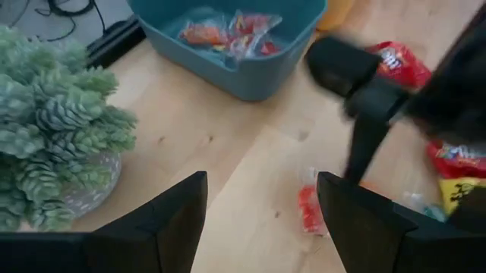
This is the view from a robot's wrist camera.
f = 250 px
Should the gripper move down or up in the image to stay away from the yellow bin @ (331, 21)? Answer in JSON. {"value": "down"}
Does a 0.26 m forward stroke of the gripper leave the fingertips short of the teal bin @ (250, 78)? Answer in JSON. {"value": false}
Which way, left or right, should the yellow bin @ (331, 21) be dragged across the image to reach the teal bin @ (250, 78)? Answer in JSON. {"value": "left"}
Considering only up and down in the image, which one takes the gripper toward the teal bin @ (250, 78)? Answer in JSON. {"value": "up"}
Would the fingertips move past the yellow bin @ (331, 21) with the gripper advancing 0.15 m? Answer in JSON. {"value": false}
